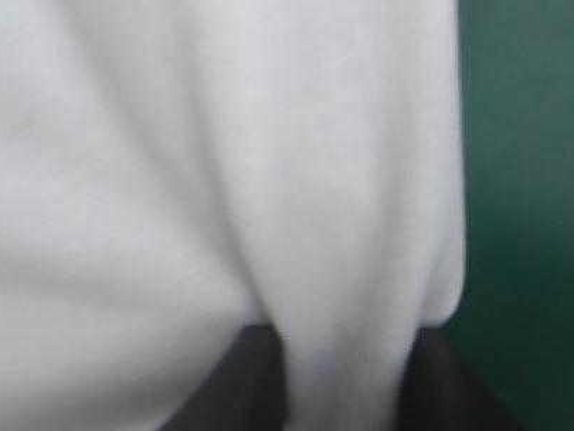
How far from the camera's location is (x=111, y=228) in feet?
0.394

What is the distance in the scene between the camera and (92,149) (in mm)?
118

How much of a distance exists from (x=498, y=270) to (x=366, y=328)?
0.023 metres

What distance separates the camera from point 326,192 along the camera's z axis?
11.2cm

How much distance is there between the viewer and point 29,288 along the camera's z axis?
0.124m

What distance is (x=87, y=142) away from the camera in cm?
11.8

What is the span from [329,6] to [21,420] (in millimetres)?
91

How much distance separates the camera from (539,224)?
10.7 centimetres

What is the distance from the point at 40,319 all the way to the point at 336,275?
52mm

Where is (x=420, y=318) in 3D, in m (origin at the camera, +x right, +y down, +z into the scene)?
(0.022, 0.017, 0.116)

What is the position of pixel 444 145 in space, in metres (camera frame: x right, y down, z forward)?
(0.024, -0.011, 0.106)

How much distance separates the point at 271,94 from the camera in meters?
0.108

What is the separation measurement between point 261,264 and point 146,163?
2.5 cm

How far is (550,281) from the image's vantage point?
0.109 m

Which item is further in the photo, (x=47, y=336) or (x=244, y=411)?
(x=47, y=336)

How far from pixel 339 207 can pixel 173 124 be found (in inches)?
1.17

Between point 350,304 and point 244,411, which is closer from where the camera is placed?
point 244,411

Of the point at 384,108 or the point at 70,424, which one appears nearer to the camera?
the point at 384,108

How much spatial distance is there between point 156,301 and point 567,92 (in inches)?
2.94

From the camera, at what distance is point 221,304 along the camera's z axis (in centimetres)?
12.2

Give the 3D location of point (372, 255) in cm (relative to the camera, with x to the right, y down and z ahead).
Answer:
(1.4, 0.7, 11.2)
